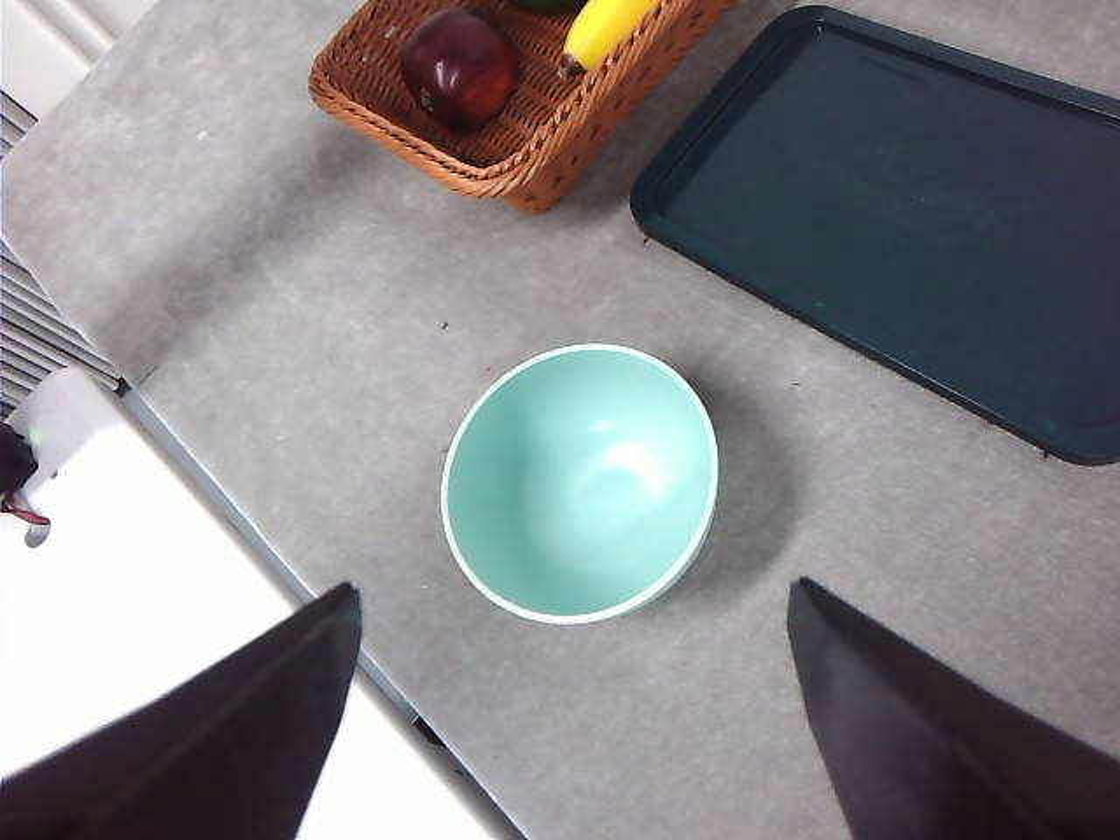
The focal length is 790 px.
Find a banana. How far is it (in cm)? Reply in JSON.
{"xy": [581, 44], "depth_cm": 42.7}
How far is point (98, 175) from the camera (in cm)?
61.6
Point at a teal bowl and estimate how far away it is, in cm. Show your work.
Pixel: (581, 471)
Opposite edges: (579, 345), (579, 622)
Size in the image = 622 - 345 = 277 px
True size ≈ 12.1 cm
Distance from the camera = focal length * true size / size in the image = 790 * 12.1 / 277 = 34.5 cm
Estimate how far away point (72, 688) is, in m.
0.430
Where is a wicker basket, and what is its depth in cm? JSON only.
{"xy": [527, 156], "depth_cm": 39.4}
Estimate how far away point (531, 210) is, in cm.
45.2
